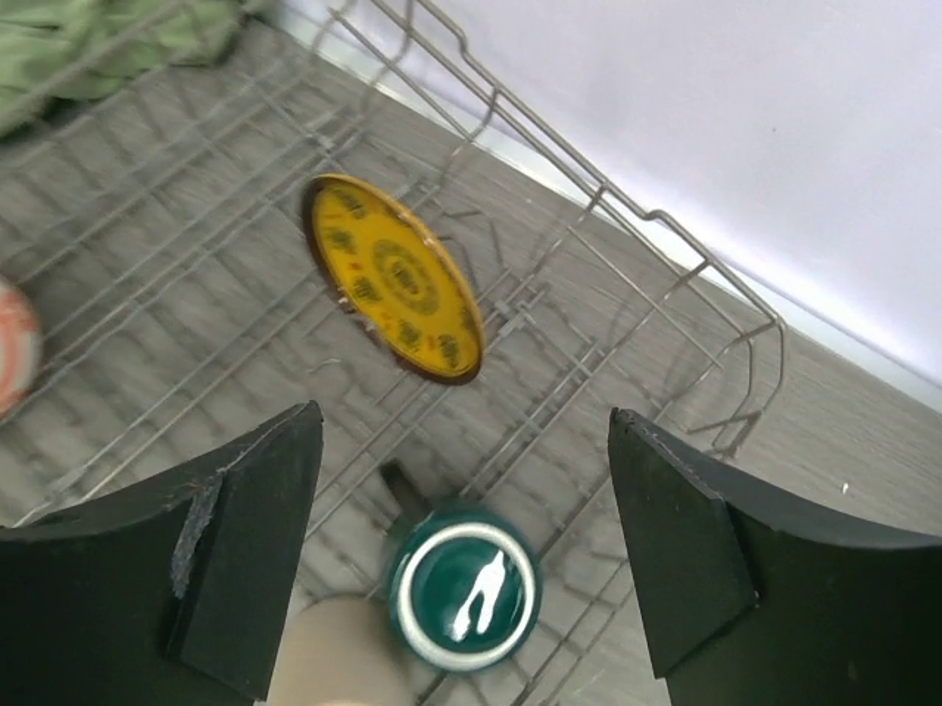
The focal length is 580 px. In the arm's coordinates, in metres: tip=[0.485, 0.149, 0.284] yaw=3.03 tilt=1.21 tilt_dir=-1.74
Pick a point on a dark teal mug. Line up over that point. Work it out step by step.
Dark teal mug: at (465, 581)
Where the gripper would land: (414, 490)
Error right in the image ≈ 0.027 m
Error up in the image ≈ -0.046 m
Image right, in the arm's axes = (cos(yaw), sin(yaw)) = (cos(3.03), sin(3.03)) = (-0.994, 0.111)
Image up, in the arm's axes = (-sin(yaw), cos(yaw)) = (-0.111, -0.994)
Move = error right × image right + error up × image up = 0.027 × (-0.994, 0.111) + (-0.046) × (-0.111, -0.994) = (-0.022, 0.049) m
New position = tip + move = (0.485, 0.149) + (-0.022, 0.049) = (0.463, 0.198) m
Length of the move = √((-0.022)² + 0.049²) = 0.054 m
Lined up before moving (within 0.02 m)? 0.054 ≥ 0.02, so no
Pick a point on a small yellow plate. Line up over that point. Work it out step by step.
Small yellow plate: at (390, 271)
Where the gripper would land: (414, 490)
Error right in the image ≈ -0.021 m
Error up in the image ≈ 0.133 m
Image right, in the arm's axes = (cos(yaw), sin(yaw)) = (cos(3.03), sin(3.03)) = (-0.994, 0.111)
Image up, in the arm's axes = (-sin(yaw), cos(yaw)) = (-0.111, -0.994)
Move = error right × image right + error up × image up = -0.021 × (-0.994, 0.111) + 0.133 × (-0.111, -0.994) = (0.006, -0.135) m
New position = tip + move = (0.485, 0.149) + (0.006, -0.135) = (0.491, 0.014) m
Length of the move = √(0.006² + (-0.135)²) = 0.135 m
Lined up before moving (within 0.02 m)? 0.135 ≥ 0.02, so no
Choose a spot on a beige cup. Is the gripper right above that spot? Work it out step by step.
Beige cup: at (339, 653)
Where the gripper would land: (414, 490)
Error right in the image ≈ -0.034 m
Error up in the image ≈ -0.080 m
Image right, in the arm's axes = (cos(yaw), sin(yaw)) = (cos(3.03), sin(3.03)) = (-0.994, 0.111)
Image up, in the arm's axes = (-sin(yaw), cos(yaw)) = (-0.111, -0.994)
Move = error right × image right + error up × image up = -0.034 × (-0.994, 0.111) + (-0.080) × (-0.111, -0.994) = (0.043, 0.076) m
New position = tip + move = (0.485, 0.149) + (0.043, 0.076) = (0.528, 0.225) m
Length of the move = √(0.043² + 0.076²) = 0.087 m
Lined up (within 0.02 m)? 0.087 ≥ 0.02, so no
